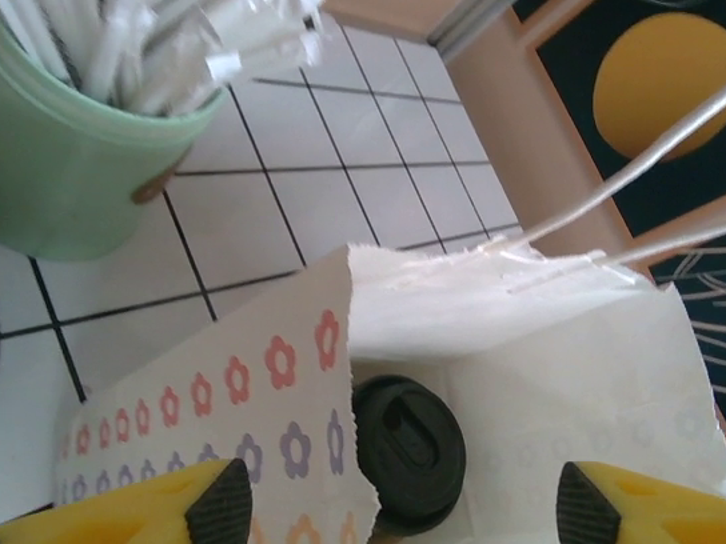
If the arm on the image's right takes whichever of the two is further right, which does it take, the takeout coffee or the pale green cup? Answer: the takeout coffee
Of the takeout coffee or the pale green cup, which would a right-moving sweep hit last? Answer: the takeout coffee
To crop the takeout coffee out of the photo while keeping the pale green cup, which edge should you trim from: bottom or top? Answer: bottom
